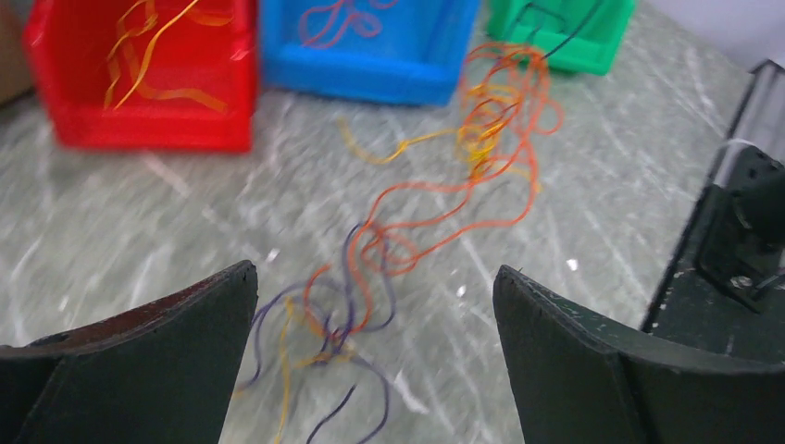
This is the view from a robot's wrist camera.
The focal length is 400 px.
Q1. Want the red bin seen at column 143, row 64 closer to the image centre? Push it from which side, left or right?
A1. Left

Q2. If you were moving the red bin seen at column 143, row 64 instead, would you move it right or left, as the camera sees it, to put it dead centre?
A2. Right

